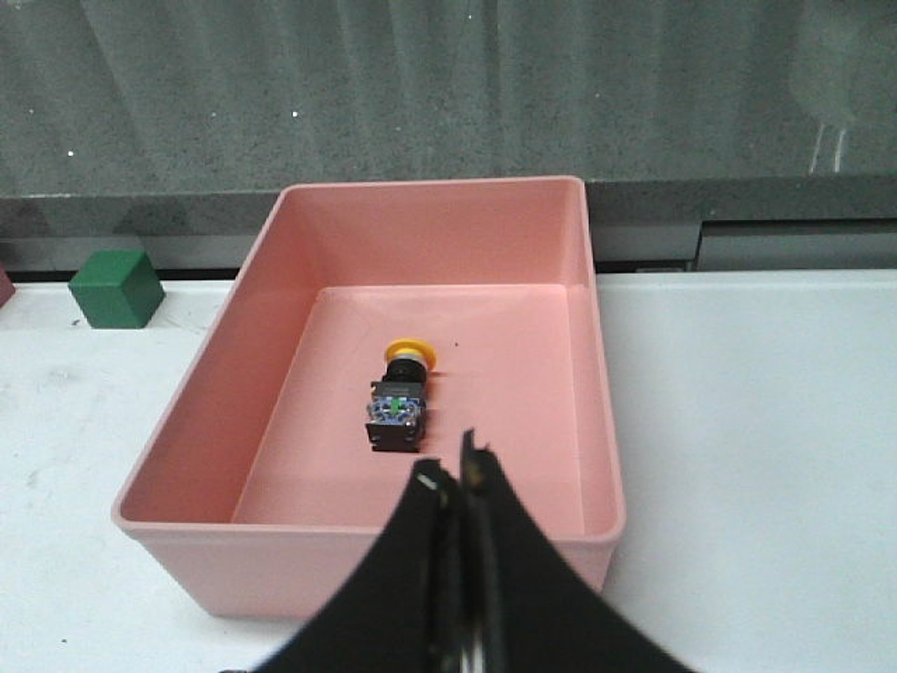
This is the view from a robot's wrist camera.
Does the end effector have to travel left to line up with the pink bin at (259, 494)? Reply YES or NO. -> YES
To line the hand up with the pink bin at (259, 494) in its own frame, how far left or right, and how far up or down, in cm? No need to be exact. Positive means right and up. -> (-13, -19)
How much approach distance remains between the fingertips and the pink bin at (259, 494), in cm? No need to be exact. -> 28
